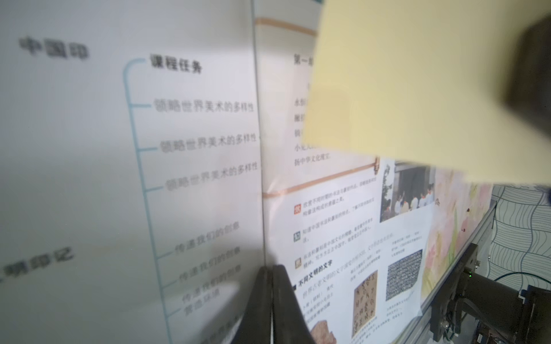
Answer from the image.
Prompt: From this vantage point, how far off is the spot at pixel (207,107), in centimetres?
Response: 6.8 cm

Prompt: Out of the spot at pixel (456,289) and the spot at pixel (446,219), which is closer in?
Response: the spot at pixel (446,219)

Prompt: Pick the nearer of the spot at pixel (469,210) and the spot at pixel (284,42).
Response: the spot at pixel (284,42)

Prompt: Tell me how far into the scene the spot at pixel (291,144) sits, measured from the camera. (Unit: centimetres)
Response: 9.0 cm

Prompt: what is distance between the spot at pixel (291,144) and the spot at pixel (446,219)
(Unit: centimetres)
Response: 28.6 cm

Prompt: what's the real distance the spot at pixel (284,42) to the spot at pixel (469,210)
(Unit: centimetres)
Response: 42.7 cm

Prompt: In this picture, how far from the camera is the spot at pixel (232,115), in centimetres?
Response: 7.3 cm

